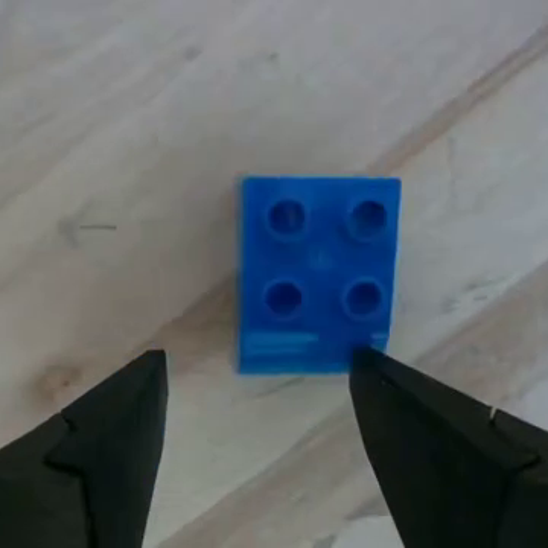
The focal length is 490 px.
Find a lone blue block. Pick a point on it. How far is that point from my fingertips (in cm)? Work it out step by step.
Where the fingertips would meet: pixel (257, 365), depth ≈ 11.0 cm
Lone blue block: pixel (318, 273), depth ≈ 10.0 cm
Ahead = object depth - fingertip depth = 10.0 - 11.0 = -1.0 cm
Right of the fingertips ≈ 1.2 cm
Down from the fingertips ≈ -2.0 cm
Total distance = √(ahead² + right² + down²) = √((-1.0)² + 1.2² + (-2.0)²) = 2.5 cm
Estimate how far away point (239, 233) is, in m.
0.12
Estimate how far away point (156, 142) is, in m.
0.11
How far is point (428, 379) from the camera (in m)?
0.09
